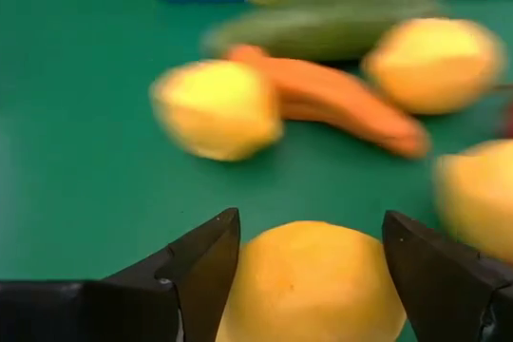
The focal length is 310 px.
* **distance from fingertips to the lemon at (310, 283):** 21 mm.
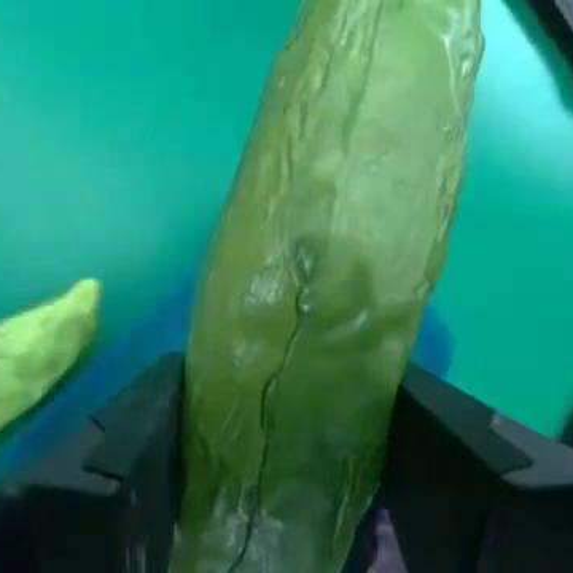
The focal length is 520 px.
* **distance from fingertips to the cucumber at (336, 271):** 36 mm.
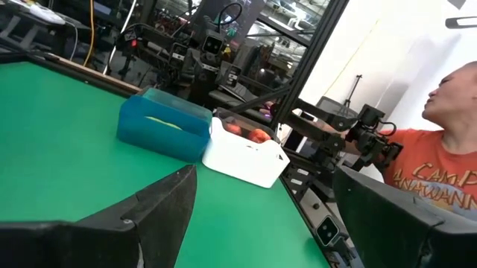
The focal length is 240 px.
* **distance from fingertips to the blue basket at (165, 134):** 397 mm.
